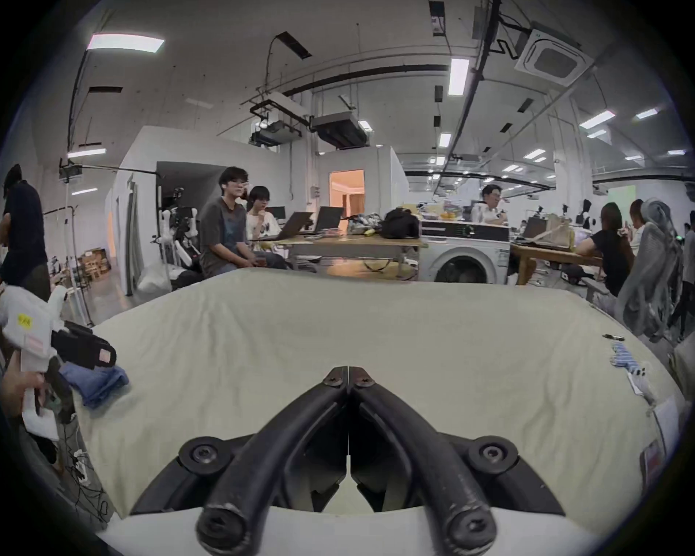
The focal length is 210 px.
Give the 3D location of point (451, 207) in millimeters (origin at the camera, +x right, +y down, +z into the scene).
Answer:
(723, -487, 1277)

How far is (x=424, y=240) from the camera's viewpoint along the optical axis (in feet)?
3.861

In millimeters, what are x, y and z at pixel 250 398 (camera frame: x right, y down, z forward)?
(-163, 203, 290)

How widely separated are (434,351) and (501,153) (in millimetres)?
9413

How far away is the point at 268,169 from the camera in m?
5.132

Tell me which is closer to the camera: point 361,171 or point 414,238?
point 414,238

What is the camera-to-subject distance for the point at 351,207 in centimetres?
640.9

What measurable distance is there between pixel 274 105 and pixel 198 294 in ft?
15.487

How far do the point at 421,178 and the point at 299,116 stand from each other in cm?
501.8

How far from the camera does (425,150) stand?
663.1 cm

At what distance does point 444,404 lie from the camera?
0.889 ft

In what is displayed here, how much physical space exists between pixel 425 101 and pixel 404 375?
7.910 meters

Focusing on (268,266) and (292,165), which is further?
(292,165)

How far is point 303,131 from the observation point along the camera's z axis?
5193 millimetres

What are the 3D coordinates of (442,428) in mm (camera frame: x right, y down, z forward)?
(137, 216, 228)

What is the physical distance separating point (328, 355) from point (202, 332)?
1.202 feet

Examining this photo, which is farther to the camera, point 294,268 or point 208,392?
point 294,268

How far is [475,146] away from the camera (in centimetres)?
601.8

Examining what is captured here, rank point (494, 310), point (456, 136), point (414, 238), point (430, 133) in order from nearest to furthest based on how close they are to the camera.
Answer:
point (494, 310)
point (414, 238)
point (456, 136)
point (430, 133)

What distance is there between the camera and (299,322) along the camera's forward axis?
55.7cm

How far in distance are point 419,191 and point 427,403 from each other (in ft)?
26.850

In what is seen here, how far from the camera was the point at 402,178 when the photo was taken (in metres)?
6.840

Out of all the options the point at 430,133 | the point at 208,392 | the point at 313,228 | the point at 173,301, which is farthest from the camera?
the point at 430,133
